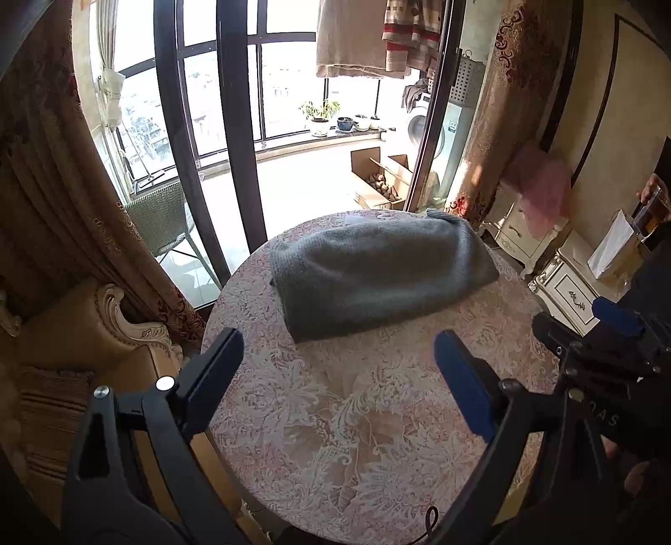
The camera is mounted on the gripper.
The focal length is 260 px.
How far from the camera would you say the spot at pixel (489, 415) is in inches? Just the number.
=> 2.5
How far back from the lens is the spot at pixel (221, 65) in inches? Just the number.
=> 19.9
What depth would a depth sensor at the camera report for the spot at pixel (391, 437) in inches? Just the number.
=> 12.0
How far is the spot at pixel (221, 65) located from the spot at pixel (308, 43) in inches? Just the number.
=> 84.2
